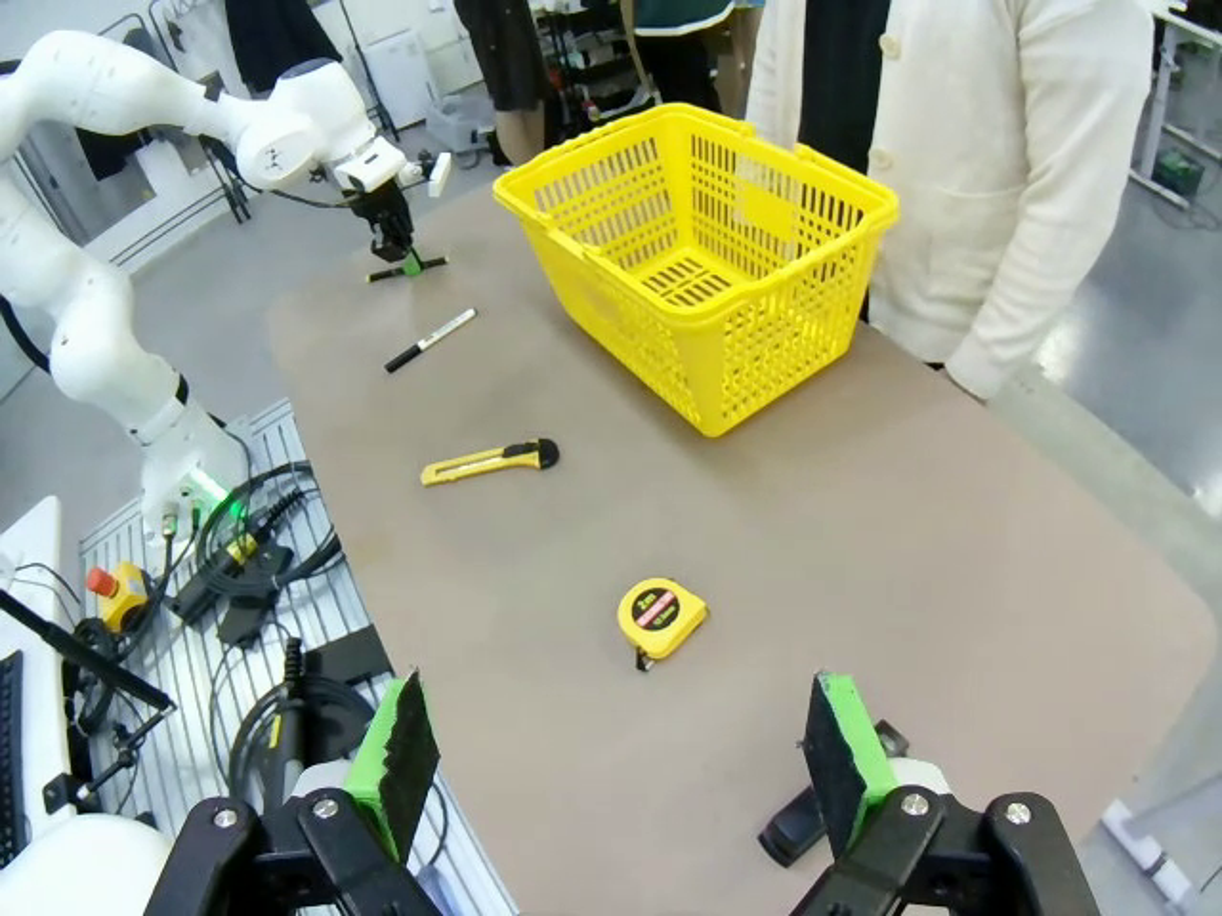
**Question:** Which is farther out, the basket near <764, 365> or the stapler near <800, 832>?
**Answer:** The basket

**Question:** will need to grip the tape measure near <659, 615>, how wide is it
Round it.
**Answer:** 6 centimetres

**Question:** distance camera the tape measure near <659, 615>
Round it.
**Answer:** 53 centimetres

